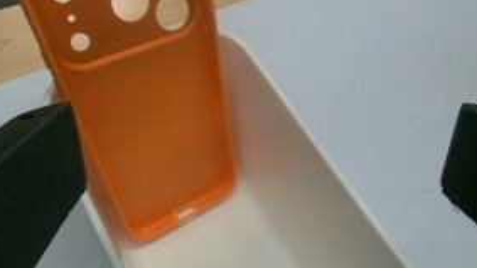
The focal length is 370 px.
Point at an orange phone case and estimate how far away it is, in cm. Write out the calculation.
Location: (133, 66)
Opposite edges: (64, 98), (219, 77)
Span in pixels = √((219 - 64)² + (98 - 77)²) = 156 px
Real span ≈ 7.4 cm
Depth = focal length × real span / span in pixels = 370 × 7.4 / 156 = 17.6 cm
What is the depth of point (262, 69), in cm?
17.6
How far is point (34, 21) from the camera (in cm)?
12.8
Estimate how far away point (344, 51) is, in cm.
32.3
